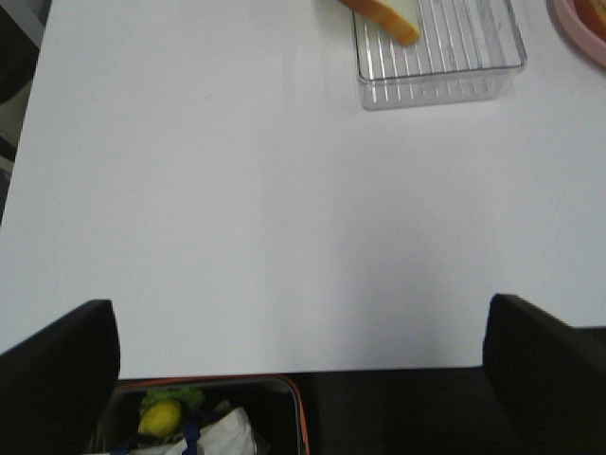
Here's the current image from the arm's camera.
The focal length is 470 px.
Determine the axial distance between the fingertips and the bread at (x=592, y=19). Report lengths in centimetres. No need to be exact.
The bread at (x=592, y=19) is 34 cm ahead.
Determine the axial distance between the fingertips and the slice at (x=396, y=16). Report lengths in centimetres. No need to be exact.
The slice at (x=396, y=16) is 33 cm ahead.
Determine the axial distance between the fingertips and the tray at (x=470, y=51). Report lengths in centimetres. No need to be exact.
The tray at (x=470, y=51) is 35 cm ahead.
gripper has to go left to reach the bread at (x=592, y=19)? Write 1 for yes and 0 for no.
0
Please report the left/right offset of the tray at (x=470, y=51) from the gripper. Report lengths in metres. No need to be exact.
0.16 m to the right to line up with the tray at (x=470, y=51).
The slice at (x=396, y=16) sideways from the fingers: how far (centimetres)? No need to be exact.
9 cm to the right, roughly.
